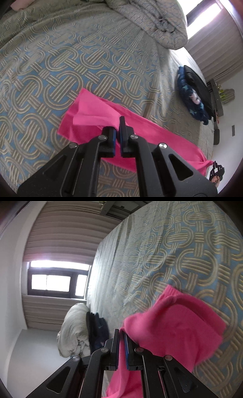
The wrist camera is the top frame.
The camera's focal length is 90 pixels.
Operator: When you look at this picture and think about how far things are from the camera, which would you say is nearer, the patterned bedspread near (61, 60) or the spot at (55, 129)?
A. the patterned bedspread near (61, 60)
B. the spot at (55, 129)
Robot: B. the spot at (55, 129)
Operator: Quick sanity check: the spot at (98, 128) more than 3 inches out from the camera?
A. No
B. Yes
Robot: B. Yes
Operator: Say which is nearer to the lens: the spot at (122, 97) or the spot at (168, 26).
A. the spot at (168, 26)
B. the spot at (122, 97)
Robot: B. the spot at (122, 97)
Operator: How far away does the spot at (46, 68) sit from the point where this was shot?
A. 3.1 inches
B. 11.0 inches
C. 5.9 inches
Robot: C. 5.9 inches
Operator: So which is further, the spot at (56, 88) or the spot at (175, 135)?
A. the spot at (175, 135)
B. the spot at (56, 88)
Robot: A. the spot at (175, 135)
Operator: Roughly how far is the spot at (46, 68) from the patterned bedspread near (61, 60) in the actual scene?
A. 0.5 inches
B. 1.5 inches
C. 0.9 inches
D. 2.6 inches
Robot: B. 1.5 inches
